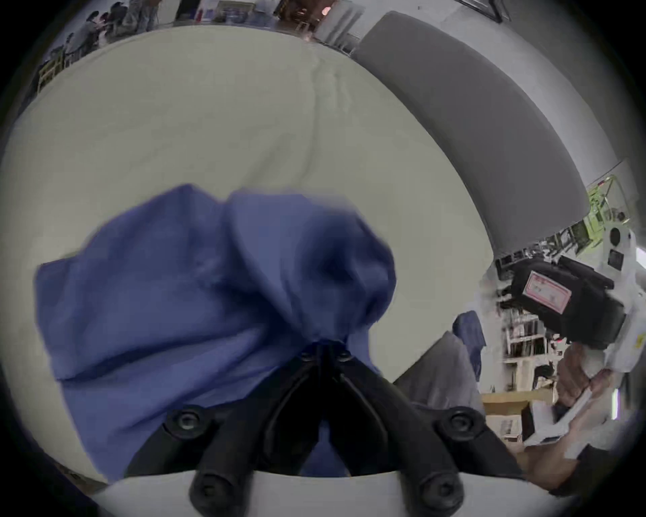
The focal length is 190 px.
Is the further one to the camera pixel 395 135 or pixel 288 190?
pixel 395 135

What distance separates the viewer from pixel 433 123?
0.611 m

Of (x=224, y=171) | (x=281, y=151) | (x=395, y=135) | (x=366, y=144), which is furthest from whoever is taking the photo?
(x=395, y=135)

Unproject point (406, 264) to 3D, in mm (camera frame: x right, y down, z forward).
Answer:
(110, 7, 239)

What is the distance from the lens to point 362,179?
24.7cm

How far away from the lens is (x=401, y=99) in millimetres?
680

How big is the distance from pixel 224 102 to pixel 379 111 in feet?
1.406

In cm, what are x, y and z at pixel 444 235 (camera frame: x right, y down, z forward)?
(24.0, -4.7, 32.8)

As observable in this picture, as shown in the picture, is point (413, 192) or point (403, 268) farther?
point (413, 192)

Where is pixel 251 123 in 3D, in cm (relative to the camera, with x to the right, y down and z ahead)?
(-9.0, -16.9, 18.9)

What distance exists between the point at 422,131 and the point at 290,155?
2.349ft

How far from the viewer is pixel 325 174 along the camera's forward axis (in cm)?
21.4

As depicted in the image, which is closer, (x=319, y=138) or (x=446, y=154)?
(x=319, y=138)

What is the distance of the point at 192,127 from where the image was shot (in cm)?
14.9

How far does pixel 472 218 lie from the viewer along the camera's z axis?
0.492m

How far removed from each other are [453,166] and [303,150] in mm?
731

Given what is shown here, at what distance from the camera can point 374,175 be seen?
0.267 metres

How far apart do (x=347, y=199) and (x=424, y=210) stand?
7.23 inches

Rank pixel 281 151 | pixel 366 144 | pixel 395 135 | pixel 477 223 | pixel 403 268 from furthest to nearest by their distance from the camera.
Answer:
1. pixel 477 223
2. pixel 395 135
3. pixel 366 144
4. pixel 403 268
5. pixel 281 151

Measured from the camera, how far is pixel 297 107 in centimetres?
24.4

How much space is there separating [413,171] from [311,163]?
0.259 metres

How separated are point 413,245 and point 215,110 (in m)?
0.330

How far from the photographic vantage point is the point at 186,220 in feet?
0.424
